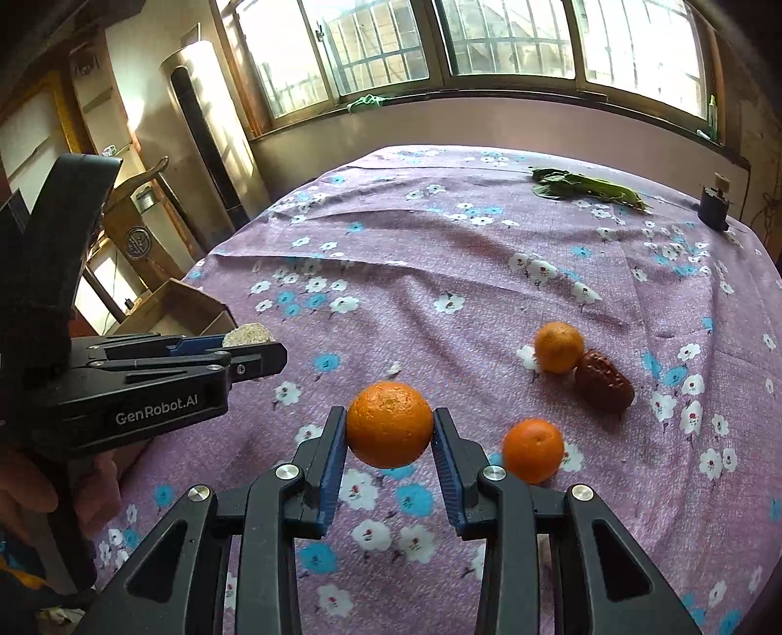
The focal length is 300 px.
The physical width of the orange comes out to 3.4 cm.
Taking depth into account, the red date seen at (x=604, y=380) and the orange seen at (x=390, y=424) are 12.9 cm apart.
In camera coordinates, the red date has a depth of 13.9 cm.
